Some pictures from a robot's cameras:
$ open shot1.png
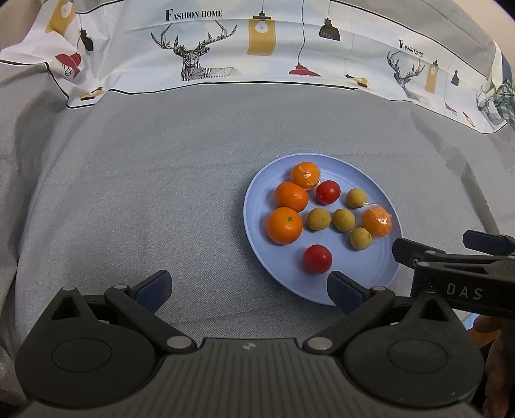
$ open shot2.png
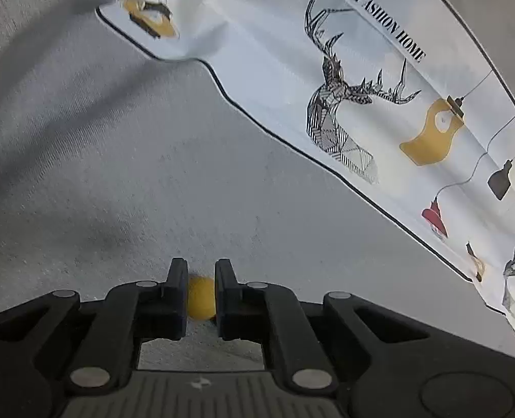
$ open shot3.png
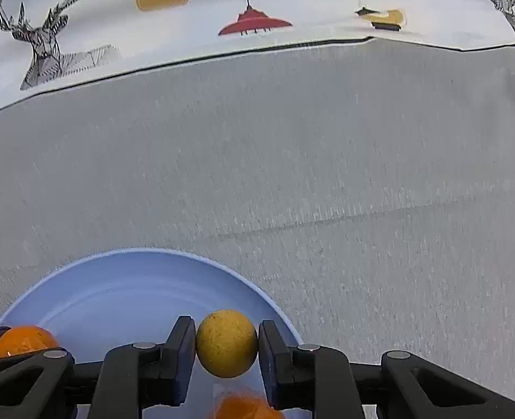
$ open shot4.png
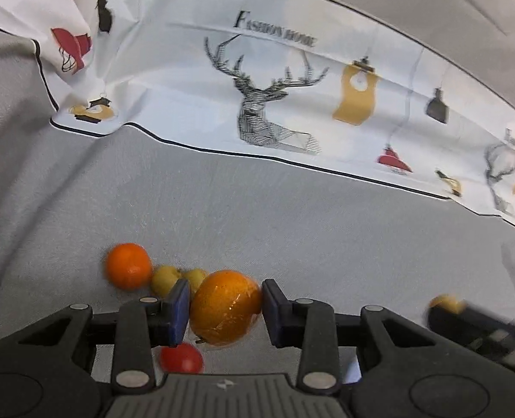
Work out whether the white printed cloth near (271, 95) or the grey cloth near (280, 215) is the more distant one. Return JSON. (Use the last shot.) {"result": "white printed cloth"}
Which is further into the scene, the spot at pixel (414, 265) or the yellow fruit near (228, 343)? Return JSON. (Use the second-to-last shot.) {"result": "spot at pixel (414, 265)"}
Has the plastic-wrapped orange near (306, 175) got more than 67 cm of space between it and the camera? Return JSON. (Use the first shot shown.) {"result": false}
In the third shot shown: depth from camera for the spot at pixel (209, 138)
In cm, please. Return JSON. {"result_cm": 32.2}
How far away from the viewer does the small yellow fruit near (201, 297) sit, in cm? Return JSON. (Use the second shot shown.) {"result_cm": 22.8}
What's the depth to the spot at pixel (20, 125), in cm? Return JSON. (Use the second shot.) {"result_cm": 19.7}
